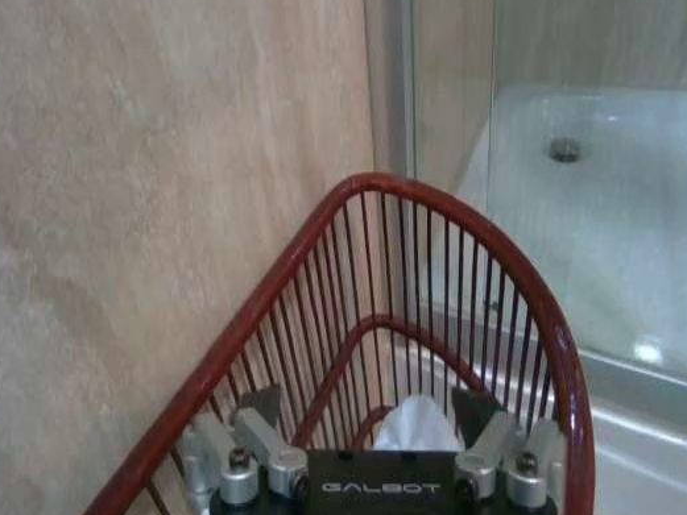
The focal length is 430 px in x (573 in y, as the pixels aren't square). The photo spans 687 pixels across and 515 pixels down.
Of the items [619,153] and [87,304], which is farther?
[619,153]

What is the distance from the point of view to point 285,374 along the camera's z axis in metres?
0.36

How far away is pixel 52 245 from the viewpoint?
19.1 cm

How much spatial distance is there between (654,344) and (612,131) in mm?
185

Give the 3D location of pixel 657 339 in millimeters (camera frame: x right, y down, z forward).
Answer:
(325, 64, 438)

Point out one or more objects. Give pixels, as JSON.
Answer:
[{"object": "white towel", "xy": [418, 423]}]

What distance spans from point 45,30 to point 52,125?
0.03 m

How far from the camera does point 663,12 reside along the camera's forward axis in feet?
1.10

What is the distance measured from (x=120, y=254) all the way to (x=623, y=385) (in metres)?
0.51

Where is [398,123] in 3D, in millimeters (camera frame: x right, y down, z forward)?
(57, -102, 435)

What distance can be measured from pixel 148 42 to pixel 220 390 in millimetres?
166

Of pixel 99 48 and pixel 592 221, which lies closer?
pixel 99 48

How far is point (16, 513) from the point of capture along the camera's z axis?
7.63 inches

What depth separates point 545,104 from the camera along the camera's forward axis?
0.40m

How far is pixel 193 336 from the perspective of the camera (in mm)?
275

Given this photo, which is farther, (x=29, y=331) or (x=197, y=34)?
(x=197, y=34)

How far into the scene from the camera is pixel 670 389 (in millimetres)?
448

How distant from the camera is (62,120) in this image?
0.19 m
